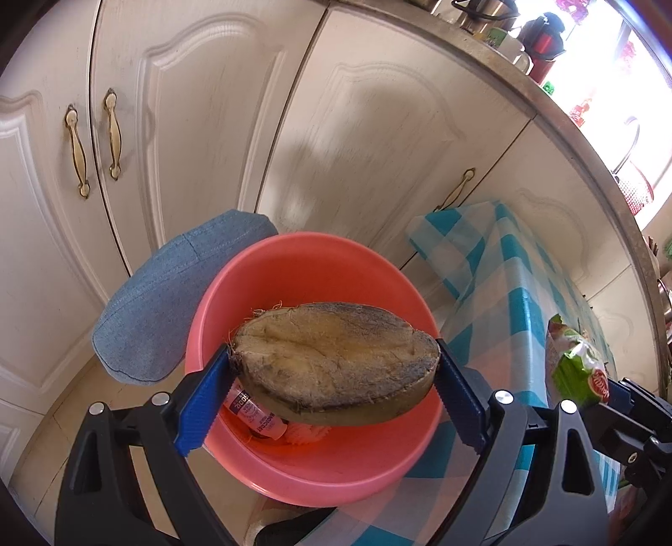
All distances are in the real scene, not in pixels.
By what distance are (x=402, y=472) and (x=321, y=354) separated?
5.05 inches

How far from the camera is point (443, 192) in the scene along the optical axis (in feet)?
1.460

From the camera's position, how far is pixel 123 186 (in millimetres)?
262

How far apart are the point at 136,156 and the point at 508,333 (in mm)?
478

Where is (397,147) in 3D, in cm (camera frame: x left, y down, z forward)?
(-12.4, -24.0, 43.5)

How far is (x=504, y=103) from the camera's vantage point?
28.5 centimetres

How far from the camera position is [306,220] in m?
0.653

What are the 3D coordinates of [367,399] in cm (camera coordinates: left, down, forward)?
(-1.2, 4.2, 8.0)

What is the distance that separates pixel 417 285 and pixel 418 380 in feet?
1.820

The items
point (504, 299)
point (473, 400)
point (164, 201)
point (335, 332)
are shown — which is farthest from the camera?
point (164, 201)

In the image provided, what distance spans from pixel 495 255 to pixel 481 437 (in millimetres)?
283

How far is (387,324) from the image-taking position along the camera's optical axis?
11.1 centimetres

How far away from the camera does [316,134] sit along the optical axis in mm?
493

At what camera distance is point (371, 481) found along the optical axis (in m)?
0.127

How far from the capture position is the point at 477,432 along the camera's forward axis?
6.1cm

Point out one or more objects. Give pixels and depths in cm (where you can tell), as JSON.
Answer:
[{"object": "blue denim cushion", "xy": [168, 303], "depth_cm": 19.7}, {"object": "snack packet", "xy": [576, 370]}, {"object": "pink bucket", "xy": [303, 269], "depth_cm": 25.7}]

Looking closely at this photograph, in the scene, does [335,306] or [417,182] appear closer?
[335,306]

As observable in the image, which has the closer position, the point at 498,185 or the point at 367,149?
the point at 498,185
